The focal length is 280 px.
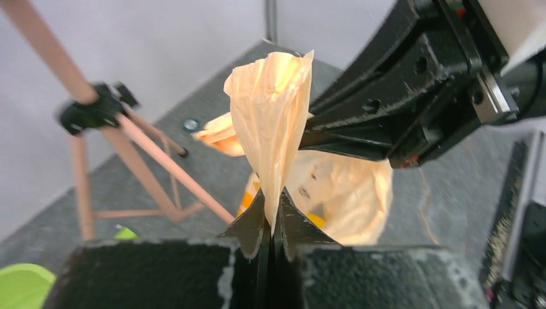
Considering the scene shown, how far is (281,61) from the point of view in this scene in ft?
0.31

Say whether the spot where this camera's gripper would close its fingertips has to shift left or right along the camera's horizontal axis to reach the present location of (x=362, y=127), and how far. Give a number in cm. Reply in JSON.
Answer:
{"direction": "right", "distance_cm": 5.7}

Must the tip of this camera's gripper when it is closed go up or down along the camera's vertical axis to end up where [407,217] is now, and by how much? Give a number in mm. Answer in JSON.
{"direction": "down", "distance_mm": 95}

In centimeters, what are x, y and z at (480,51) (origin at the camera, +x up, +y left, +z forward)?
(4.4, -8.6, 11.8)

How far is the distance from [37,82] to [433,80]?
1.801 ft

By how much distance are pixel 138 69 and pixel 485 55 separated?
0.59 m

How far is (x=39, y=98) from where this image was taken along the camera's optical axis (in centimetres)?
44.4

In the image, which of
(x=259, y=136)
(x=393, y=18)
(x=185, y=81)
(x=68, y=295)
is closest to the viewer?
(x=68, y=295)

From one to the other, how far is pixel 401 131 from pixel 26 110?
21.57 inches

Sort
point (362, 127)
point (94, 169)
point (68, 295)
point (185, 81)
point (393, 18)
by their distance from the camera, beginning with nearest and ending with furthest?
point (68, 295), point (393, 18), point (362, 127), point (94, 169), point (185, 81)

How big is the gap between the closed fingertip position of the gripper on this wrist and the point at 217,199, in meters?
0.40

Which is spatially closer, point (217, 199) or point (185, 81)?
point (217, 199)

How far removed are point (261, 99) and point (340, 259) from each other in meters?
0.07

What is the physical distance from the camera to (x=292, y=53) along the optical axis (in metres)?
0.81

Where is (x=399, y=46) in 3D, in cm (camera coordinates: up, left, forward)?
(5.3, -5.8, 13.3)

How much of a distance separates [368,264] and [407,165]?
0.559 ft

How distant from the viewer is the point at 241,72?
3.87 inches

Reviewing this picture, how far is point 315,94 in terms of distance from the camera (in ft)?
2.30

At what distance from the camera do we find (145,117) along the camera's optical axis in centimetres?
63.0

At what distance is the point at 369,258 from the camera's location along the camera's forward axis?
0.03m

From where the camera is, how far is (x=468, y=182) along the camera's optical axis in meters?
0.55

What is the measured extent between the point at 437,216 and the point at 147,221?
52.9cm

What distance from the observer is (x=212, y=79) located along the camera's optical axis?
741 mm

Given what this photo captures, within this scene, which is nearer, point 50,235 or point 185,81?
point 50,235

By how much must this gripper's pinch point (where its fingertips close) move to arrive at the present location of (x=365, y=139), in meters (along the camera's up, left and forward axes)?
(0.029, -0.058, 0.029)

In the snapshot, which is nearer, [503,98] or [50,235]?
[503,98]

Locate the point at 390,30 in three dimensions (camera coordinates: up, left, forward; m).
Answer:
(0.062, -0.056, 0.137)
